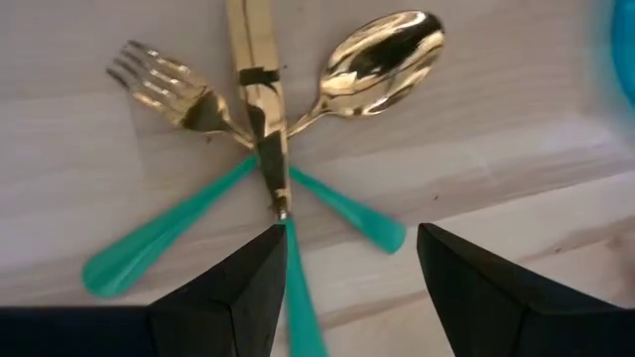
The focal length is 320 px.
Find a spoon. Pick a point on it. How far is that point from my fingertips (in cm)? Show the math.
Where the fingertips would meet: at (350, 235), depth ~ 10.9 cm
Spoon: at (380, 62), depth ~ 15.3 cm
Forward = object depth - fingertip depth = 15.3 - 10.9 = 4.4 cm
Right of the fingertips ~ 1.9 cm
Down from the fingertips ~ -7.5 cm
Distance = sqrt(forward**2 + right**2 + down**2) = sqrt(4.4**2 + 1.9**2 + (-7.5)**2) = 8.9 cm
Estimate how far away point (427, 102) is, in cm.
18.5
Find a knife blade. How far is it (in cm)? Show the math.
Pixel: (254, 49)
Opposite edges: (247, 110), (284, 105)
Size in pixels = sqrt((284 - 247)**2 + (110 - 105)**2) = 37 px
Physical size ~ 1.8 cm
Distance = focal length * physical size / size in pixels = 320 * 1.8 / 37 = 15.6 cm
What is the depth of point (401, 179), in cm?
18.5
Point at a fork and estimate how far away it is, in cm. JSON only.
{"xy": [162, 82], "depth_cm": 14.1}
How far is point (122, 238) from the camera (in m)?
0.14
